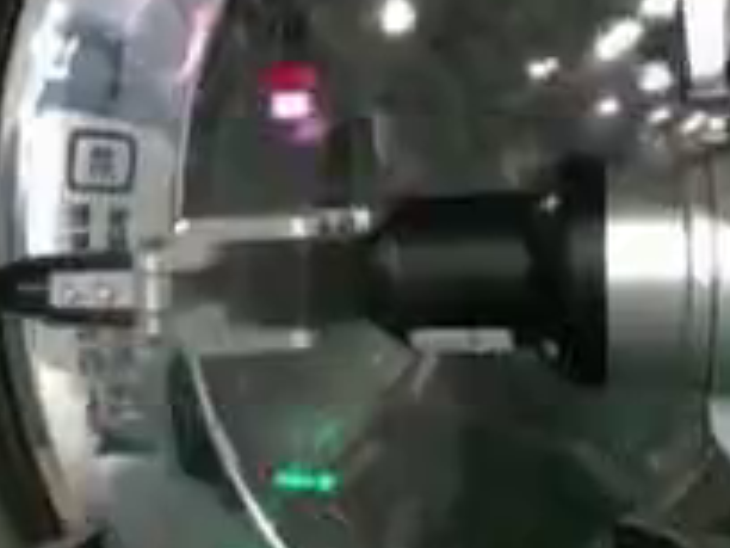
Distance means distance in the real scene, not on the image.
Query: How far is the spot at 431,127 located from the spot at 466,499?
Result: 6.6 inches
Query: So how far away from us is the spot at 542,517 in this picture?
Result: 21.3 inches
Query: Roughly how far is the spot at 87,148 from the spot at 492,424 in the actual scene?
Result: 8.9 inches
